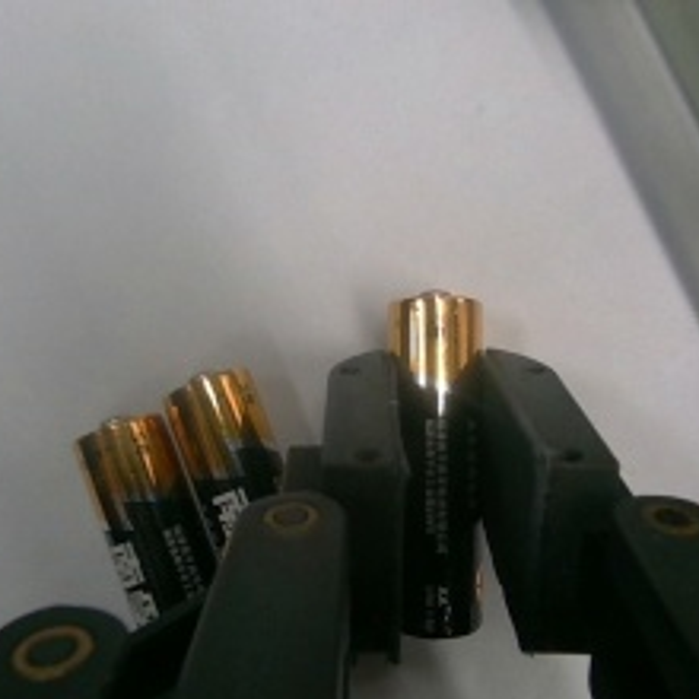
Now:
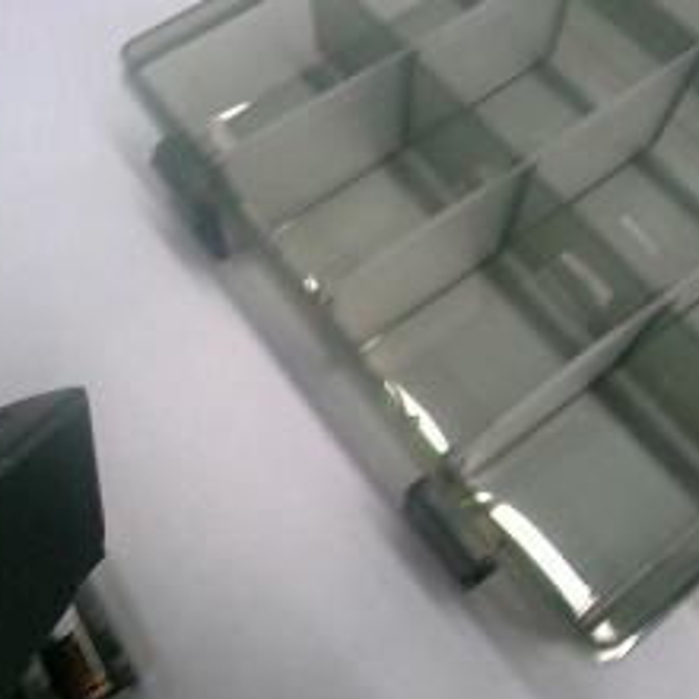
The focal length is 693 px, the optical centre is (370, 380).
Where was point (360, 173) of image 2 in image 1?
out of view
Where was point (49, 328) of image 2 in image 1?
[252, 35]
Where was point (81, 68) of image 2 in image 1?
out of view
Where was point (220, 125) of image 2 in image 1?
out of view
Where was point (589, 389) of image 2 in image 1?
out of view
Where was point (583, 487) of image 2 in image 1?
out of view
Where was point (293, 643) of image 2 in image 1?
hidden
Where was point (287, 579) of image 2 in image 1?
hidden
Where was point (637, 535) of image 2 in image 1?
out of view
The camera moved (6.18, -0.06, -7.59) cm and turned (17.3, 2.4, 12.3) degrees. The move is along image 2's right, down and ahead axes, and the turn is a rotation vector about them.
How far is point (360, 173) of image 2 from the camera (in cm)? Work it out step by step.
Same point in image 1: out of view, so can't triangulate
Depth ≈ 22.0 cm
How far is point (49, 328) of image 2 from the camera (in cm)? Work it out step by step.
Same point in image 1: (252, 35)
Lens distortion: small
With the camera's turn undone = (252, 35) rotated by (-17.3, -2.4, -12.3) degrees = (190, 297)
Disparity in x = 190 - 49 = 141 px
Pixels from centre = 190 - 370 = -180 px
Depth = (focal length · move right - pixels from centre · move ahead) / disparity = (693 · 6.18 - (-180) · (-7.59)) / 141 = (4282.74 - 1366.2) / 141 = 2916.54 / 141 = 20.7 cm
